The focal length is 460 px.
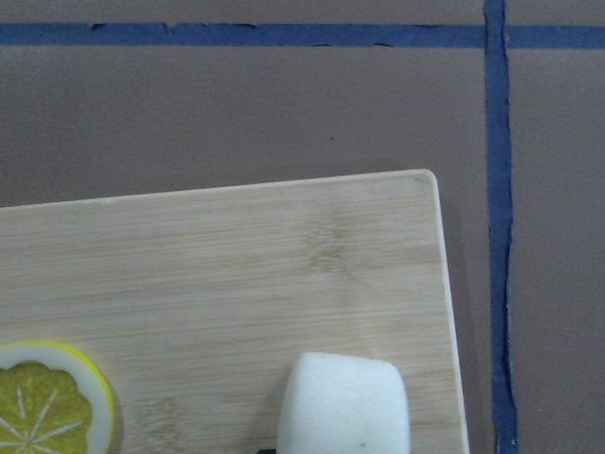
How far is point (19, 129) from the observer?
0.19 meters

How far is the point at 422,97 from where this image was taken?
18.7 cm

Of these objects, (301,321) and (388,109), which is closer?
(301,321)

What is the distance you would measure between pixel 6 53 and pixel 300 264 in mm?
151

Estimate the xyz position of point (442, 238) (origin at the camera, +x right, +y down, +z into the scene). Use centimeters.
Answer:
(5.1, 0.4, 16.8)

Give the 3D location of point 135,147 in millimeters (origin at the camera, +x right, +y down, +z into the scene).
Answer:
(-67, -32, 185)

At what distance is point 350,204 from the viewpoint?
0.17 m

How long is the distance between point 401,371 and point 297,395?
4.6 centimetres

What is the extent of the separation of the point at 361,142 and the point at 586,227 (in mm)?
94

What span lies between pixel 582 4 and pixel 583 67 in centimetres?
2.7

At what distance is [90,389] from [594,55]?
232mm

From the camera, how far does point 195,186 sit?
0.602ft

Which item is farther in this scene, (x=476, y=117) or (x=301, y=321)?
(x=476, y=117)

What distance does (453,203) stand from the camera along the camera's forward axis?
0.596 ft

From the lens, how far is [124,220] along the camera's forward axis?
0.554 ft

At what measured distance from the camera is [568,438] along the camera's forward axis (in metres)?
0.17

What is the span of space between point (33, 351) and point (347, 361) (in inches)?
4.33

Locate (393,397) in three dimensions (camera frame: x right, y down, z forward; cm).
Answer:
(2.6, 5.0, 13.4)

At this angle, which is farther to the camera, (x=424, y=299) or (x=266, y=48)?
(x=266, y=48)

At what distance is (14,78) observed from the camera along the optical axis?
0.19 metres

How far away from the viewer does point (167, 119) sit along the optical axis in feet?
0.61
